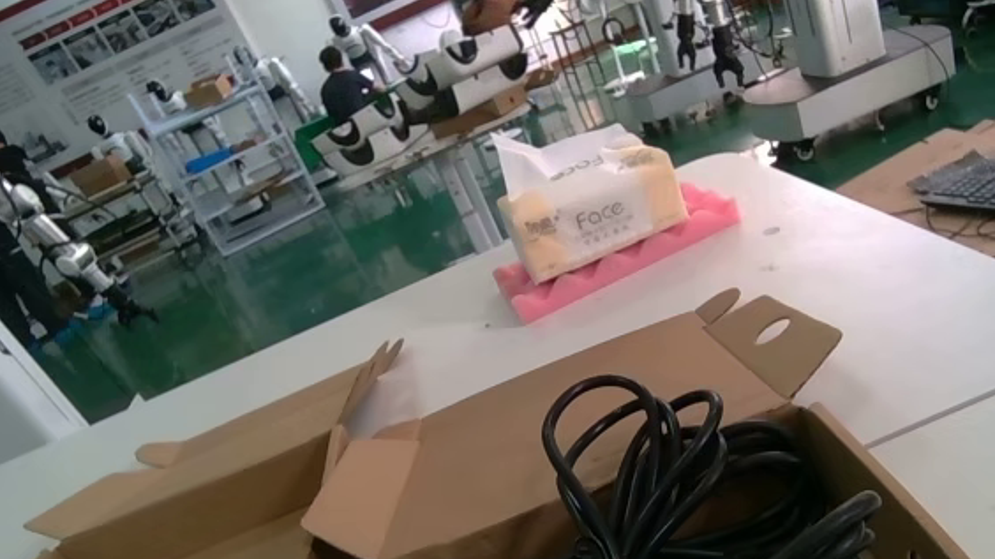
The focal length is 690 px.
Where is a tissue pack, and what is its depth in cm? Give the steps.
Position in the image: (618, 196)
Edges: (511, 240), (672, 168)
Span in pixels = √((672 − 511)² + (240 − 168)²) = 176 px
Physical span ≈ 16.0 cm
Depth = focal length × physical span / span in pixels = 690 × 16.0 / 176 = 62.7 cm
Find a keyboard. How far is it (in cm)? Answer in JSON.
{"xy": [990, 187], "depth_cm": 138.1}
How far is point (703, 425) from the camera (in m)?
0.322
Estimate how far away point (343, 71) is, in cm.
572.1
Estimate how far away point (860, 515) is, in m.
0.200
